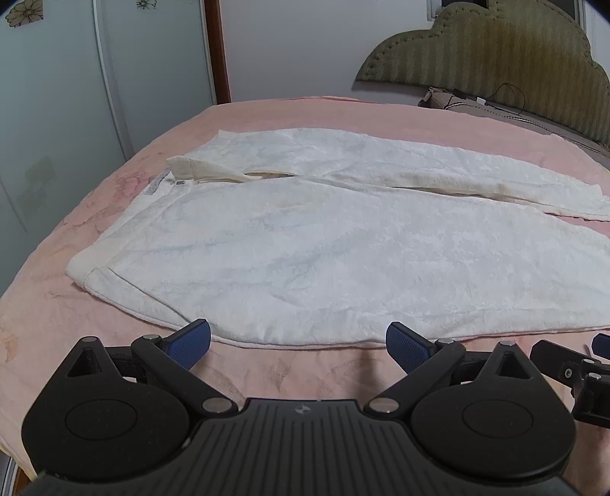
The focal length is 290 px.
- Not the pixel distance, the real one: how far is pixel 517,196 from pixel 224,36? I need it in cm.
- 165.1cm.
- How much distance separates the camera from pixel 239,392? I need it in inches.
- 5.9in.
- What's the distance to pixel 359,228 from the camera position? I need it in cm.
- 24.7cm.
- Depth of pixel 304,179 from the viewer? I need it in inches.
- 11.8in.
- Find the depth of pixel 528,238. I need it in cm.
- 22.7cm.
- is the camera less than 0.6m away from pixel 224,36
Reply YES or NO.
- NO.
